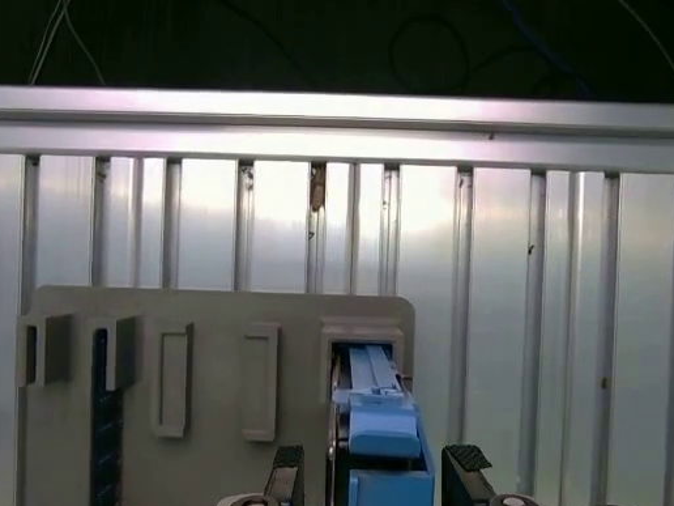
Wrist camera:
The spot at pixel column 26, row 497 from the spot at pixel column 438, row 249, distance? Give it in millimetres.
267
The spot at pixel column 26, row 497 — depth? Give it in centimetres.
28.5
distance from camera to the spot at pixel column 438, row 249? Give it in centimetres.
28.3
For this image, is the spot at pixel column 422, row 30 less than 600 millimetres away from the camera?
no
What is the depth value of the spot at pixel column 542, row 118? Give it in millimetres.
280
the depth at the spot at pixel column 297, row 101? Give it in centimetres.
28.5
